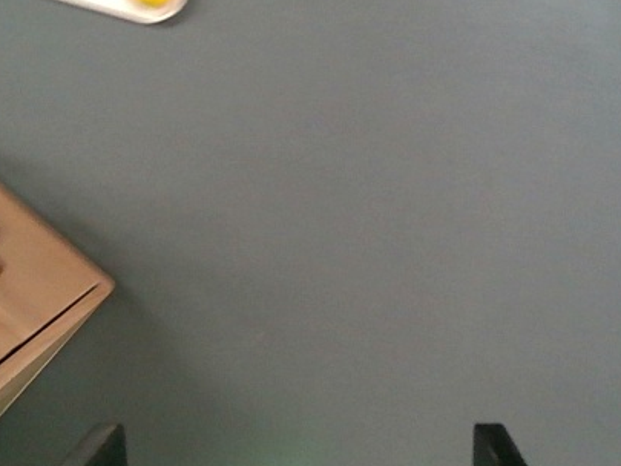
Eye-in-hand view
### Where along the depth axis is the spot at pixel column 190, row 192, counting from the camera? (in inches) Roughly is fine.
25 inches.

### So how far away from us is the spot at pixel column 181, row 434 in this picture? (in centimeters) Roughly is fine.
72 centimeters.

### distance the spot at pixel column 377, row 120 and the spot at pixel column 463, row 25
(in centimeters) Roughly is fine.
12 centimeters.

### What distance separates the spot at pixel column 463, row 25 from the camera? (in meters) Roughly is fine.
0.58 meters.

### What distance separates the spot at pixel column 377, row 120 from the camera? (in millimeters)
606 millimeters.

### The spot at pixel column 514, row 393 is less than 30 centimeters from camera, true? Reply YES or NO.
NO.

